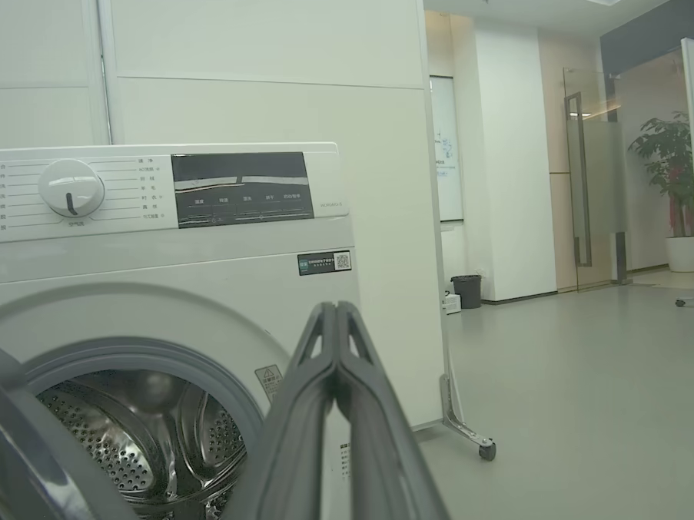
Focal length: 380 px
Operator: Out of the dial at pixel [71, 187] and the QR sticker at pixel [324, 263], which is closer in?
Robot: The dial
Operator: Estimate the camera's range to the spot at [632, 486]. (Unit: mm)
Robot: 1001 millimetres
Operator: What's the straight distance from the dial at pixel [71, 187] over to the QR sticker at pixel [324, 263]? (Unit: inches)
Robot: 9 inches
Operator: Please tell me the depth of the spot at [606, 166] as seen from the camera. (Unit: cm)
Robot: 360 centimetres
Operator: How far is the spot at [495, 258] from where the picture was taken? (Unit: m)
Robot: 3.44 metres
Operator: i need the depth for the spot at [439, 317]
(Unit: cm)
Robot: 128 centimetres
